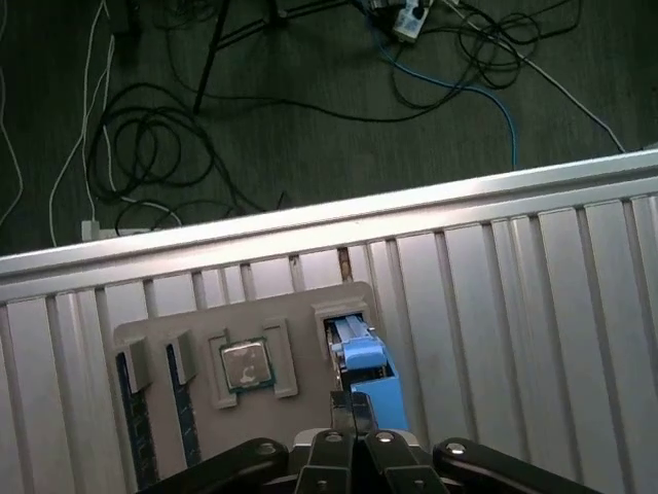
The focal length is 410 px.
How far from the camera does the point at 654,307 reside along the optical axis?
333 mm

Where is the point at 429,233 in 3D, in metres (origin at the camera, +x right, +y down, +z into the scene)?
(0.082, -0.016, 0.334)

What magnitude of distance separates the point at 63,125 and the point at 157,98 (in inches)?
11.53

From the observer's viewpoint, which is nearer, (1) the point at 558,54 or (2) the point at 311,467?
(2) the point at 311,467

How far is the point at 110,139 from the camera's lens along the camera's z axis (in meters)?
1.18

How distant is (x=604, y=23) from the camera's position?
1189 millimetres

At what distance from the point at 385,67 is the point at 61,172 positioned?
99.8 centimetres

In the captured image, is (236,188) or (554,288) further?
(236,188)

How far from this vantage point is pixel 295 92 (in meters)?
1.18

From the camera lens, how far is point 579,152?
118.0cm

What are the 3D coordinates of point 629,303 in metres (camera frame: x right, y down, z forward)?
(0.249, 0.042, 0.333)

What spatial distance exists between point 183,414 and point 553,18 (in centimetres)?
143.1

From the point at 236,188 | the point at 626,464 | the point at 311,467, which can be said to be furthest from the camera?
the point at 236,188

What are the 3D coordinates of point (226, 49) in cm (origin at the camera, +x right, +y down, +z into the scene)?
(-29.8, -59.0, 117.8)

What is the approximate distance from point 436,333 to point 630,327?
162mm

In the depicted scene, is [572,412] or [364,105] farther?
[364,105]

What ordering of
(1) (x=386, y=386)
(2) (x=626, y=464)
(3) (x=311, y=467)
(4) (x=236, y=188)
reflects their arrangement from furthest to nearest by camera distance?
(4) (x=236, y=188) → (2) (x=626, y=464) → (1) (x=386, y=386) → (3) (x=311, y=467)

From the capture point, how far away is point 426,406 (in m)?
0.33

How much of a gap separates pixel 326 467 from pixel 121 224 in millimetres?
1243

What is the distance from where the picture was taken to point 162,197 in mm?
1172

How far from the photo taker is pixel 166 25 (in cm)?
118.1

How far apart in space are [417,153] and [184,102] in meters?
0.69

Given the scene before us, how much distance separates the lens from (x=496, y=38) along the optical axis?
3.887 feet
